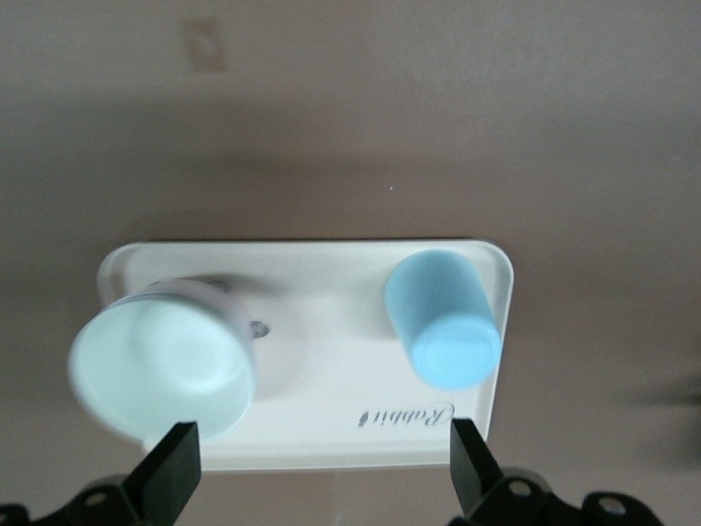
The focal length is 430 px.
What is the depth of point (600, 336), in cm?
35.7
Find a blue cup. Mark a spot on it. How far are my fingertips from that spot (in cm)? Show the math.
Where the fingertips would meet: at (327, 428), depth ≈ 16.4 cm
Blue cup: at (439, 311), depth ≈ 25.3 cm
Forward = object depth − fingertip depth = 25.3 − 16.4 = 8.9 cm
Right of the fingertips ≈ 6.1 cm
Down from the fingertips ≈ -3.6 cm
Distance = √(forward² + right² + down²) = √(8.9² + 6.1² + (-3.6)²) = 11.4 cm
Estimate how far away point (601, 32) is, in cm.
26.5
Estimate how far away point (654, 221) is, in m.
0.32
